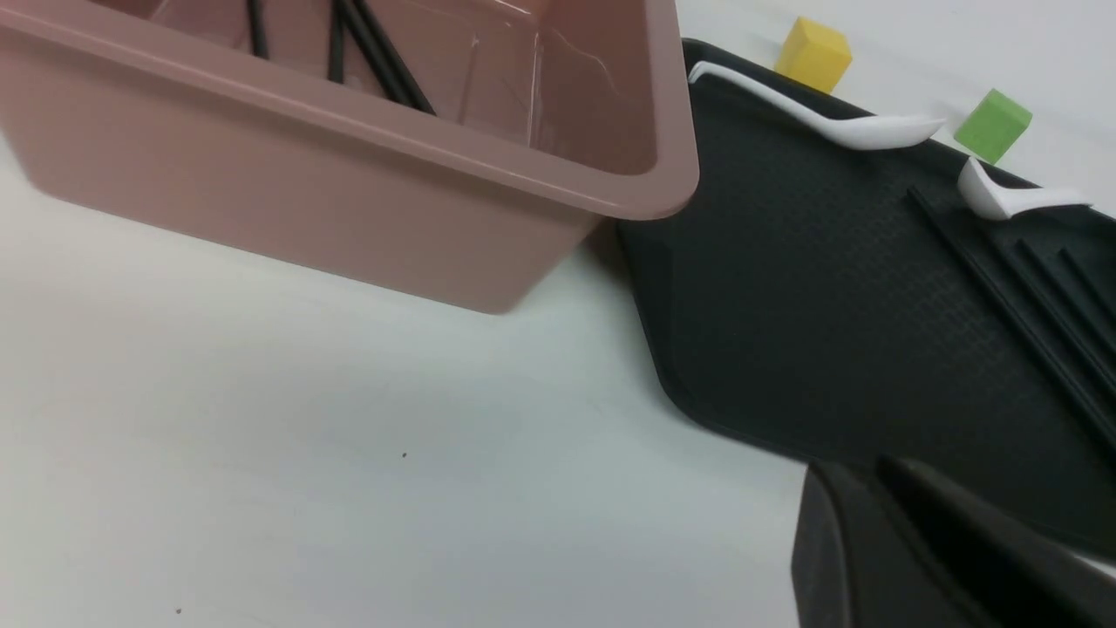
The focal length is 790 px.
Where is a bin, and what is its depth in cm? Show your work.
Position in the image: (306, 210)
Endpoints: (15, 156), (696, 156)
Apparent size = 696 - 15 = 681 px
Actual size: about 20.2 cm
Depth = focal length * actual size / apparent size = 790 * 20.2 / 681 = 23.4 cm
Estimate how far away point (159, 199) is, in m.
0.244
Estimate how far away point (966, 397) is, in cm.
36.4
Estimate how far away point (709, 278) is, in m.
0.352
